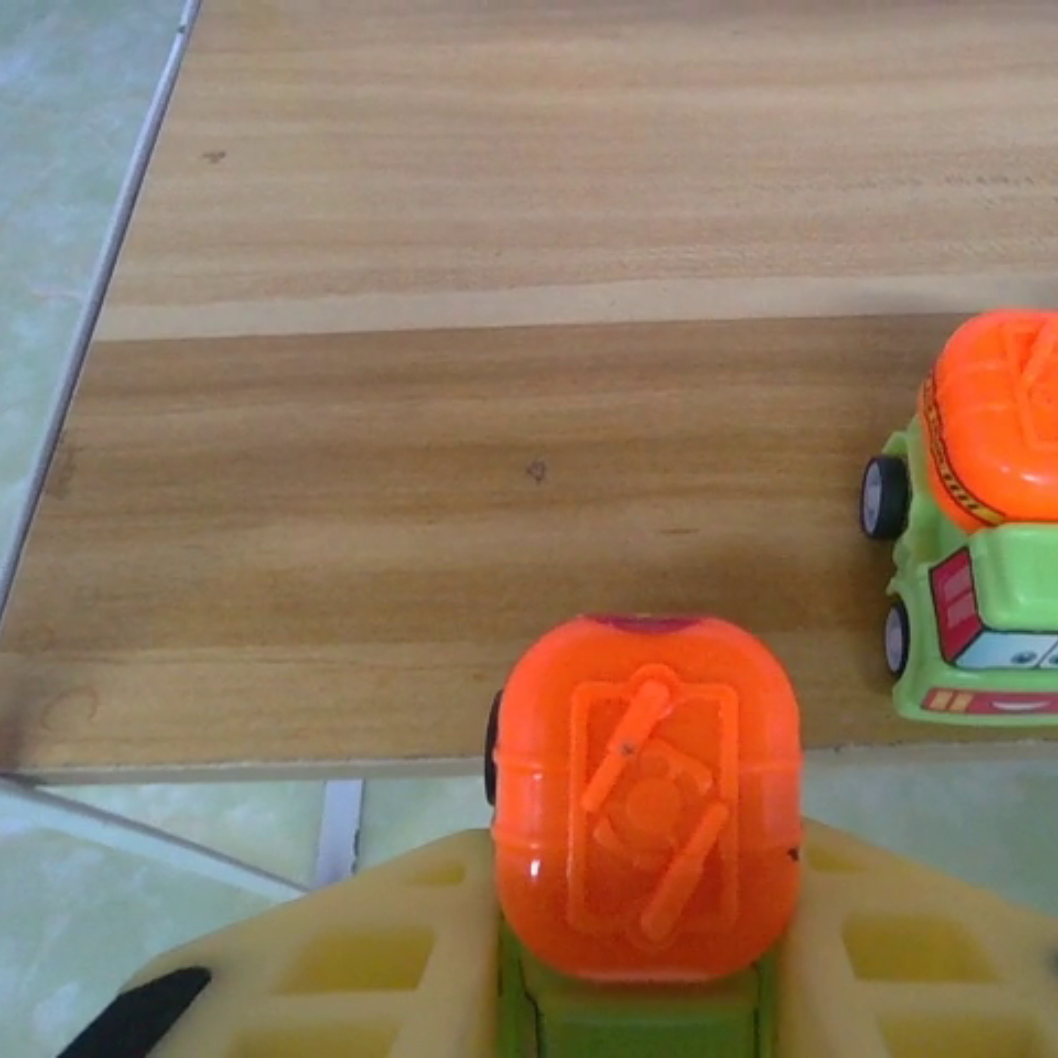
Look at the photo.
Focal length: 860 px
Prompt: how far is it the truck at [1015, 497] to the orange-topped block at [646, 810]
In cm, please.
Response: 7 cm

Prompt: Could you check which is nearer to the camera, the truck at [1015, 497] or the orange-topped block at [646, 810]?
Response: the orange-topped block

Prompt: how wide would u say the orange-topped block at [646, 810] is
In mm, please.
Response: 23 mm

